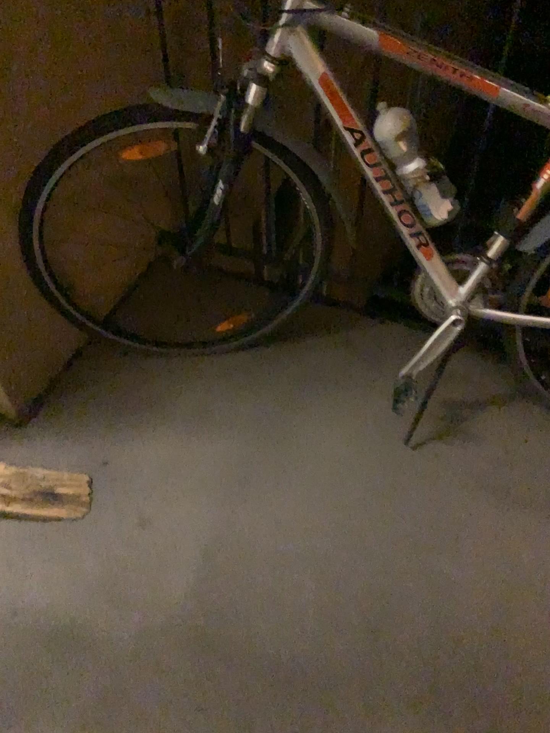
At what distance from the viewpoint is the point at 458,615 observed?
116 cm

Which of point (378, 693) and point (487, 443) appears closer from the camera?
point (378, 693)

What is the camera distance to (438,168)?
1179 millimetres

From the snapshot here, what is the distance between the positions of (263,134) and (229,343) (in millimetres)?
619

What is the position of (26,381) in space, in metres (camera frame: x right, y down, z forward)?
(-0.59, 0.05, 1.44)

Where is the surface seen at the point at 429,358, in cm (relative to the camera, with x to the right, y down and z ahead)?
(35, 0, 135)

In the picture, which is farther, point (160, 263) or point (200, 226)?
point (160, 263)

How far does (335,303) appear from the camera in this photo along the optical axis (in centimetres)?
173

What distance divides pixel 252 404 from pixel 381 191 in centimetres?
59

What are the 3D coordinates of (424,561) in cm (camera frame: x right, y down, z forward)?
(30, 41, 123)

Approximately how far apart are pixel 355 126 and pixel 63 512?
1.00 metres

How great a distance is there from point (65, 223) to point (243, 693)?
107cm

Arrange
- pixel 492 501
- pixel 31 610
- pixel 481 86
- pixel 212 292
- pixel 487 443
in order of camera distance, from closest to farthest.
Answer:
pixel 481 86, pixel 31 610, pixel 492 501, pixel 487 443, pixel 212 292

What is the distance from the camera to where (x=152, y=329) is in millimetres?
1666

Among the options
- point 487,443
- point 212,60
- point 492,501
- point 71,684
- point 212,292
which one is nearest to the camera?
point 71,684

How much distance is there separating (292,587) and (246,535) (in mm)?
144

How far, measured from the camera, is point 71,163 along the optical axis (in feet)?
4.07

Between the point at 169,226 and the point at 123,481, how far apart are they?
2.77 feet

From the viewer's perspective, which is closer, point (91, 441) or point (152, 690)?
point (152, 690)

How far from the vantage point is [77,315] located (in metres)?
1.48

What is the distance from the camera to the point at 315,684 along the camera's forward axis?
1084 millimetres

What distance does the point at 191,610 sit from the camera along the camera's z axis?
1.17m

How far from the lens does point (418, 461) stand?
54.6 inches
